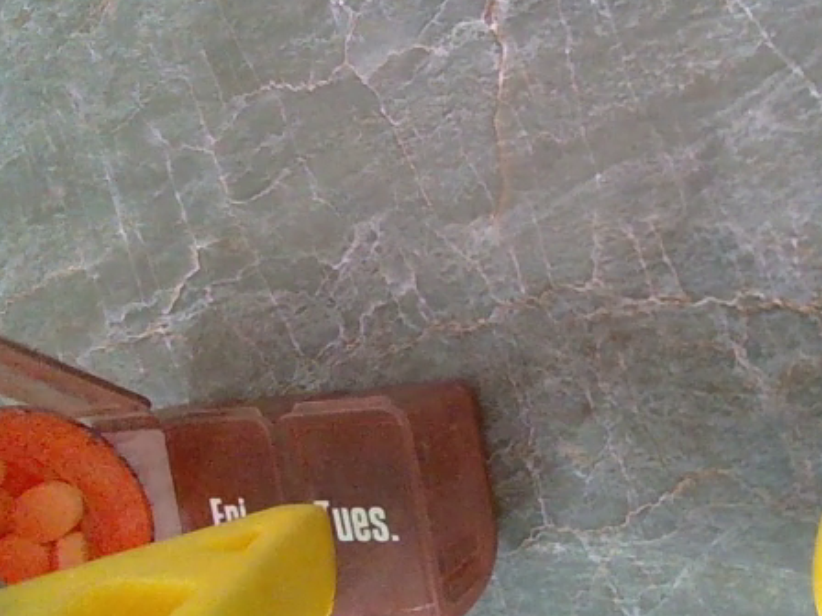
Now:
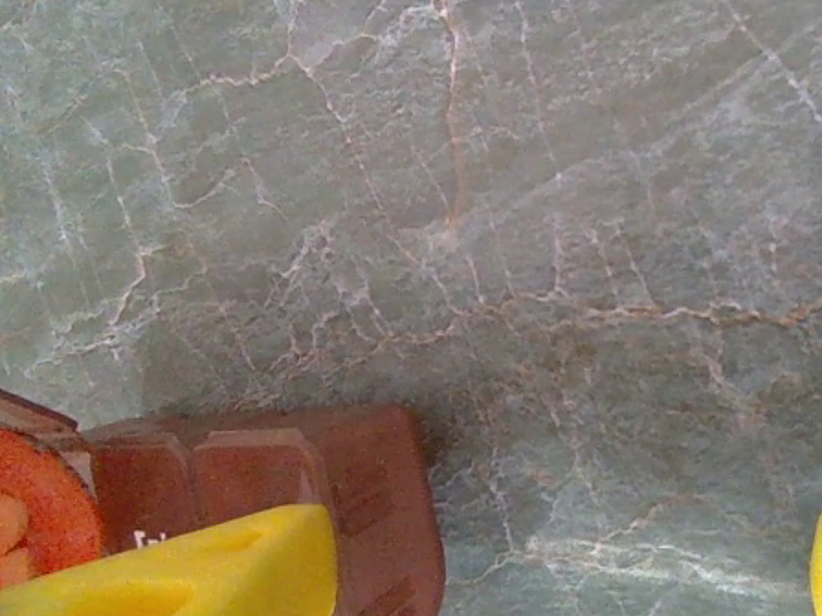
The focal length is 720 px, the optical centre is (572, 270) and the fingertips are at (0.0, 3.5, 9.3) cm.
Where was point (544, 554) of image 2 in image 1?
[576, 527]
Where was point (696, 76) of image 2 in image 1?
[726, 86]
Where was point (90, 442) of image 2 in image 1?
[163, 420]
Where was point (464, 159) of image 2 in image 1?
[509, 160]
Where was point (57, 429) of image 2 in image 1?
[132, 409]
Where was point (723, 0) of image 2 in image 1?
[752, 19]
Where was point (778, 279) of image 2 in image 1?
[799, 271]
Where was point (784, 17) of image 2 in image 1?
[807, 35]
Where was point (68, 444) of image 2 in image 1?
[140, 423]
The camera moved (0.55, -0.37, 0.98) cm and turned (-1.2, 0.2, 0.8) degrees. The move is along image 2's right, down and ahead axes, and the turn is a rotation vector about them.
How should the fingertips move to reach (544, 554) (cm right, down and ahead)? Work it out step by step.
Match in image 1: (576, 527)
Lens distortion: small
Corrected for the turn = (576, 527) rotated by (1.2, -0.2, -0.8) degrees = (577, 510)
Shift in y = 510 − 554 = -44 px
Pixels from centre = 510 − 270 = 240 px
Depth = (focal length × move down − pixels from centre × move ahead) / shift = (720 × (-0.37) − 240 × 0.98) / (-44) = (-266.4 − 235.2) / (-44) = -501.6 / (-44) = 11.4 cm
Right of the camera = (x − centre x) × depth / focal length = (544 − 572) × 11.4 / 720 = -0.4 cm
Down from the camera = (y − centre y) × depth / focal length = (554 − 270) × 11.4 / 720 = 4.5 cm
Offset = (right, down, depth) − fingertips = (-0.4, 4.5, 11.4) − (0.0, 3.5, 9.3) = (-0.4, 1.0, 2.1) cm
If I closed now, would that point be between the fingertips? no
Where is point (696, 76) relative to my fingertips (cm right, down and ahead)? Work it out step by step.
Match in image 1: (726, 86)
Lens distortion: small
Corrected for the turn = (726, 86) rotated by (1.2, -0.2, -0.8) degrees = (722, 68)
Shift in x = 722 − 696 = 26 px
Pixels from centre = 722 − 572 = 150 px
Depth = (focal length × move right − pixels from centre × move ahead) / shift = (720 × 0.55 − 150 × 0.98) / 26 = (396 − 147) / 26 = 249 / 26 = 9.6 cm
Right of the camera = (x − centre x) × depth / focal length = (696 − 572) × 9.6 / 720 = 1.7 cm
Down from the camera = (y − centre y) × depth / focal length = (76 − 270) × 9.6 / 720 = -2.6 cm
Offset = (right, down, depth) − fingertips = (1.7, -2.6, 9.6) − (0.0, 3.5, 9.3) = (1.7, -6.1, 0.3) cm
If I closed now, would that point be between the fingertips? no
